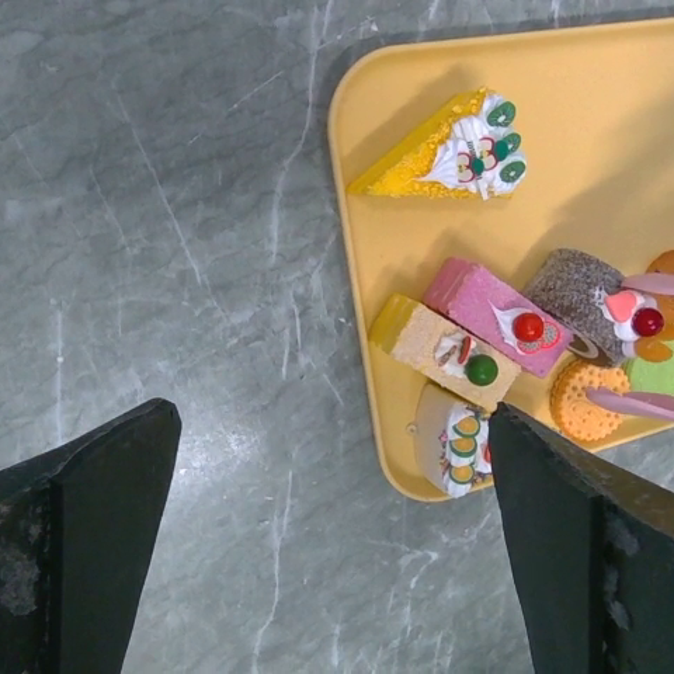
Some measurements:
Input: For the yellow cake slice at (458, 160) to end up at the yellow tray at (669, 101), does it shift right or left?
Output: Right
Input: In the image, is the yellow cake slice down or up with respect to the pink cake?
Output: Up
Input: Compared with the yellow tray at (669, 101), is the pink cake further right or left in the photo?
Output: Left
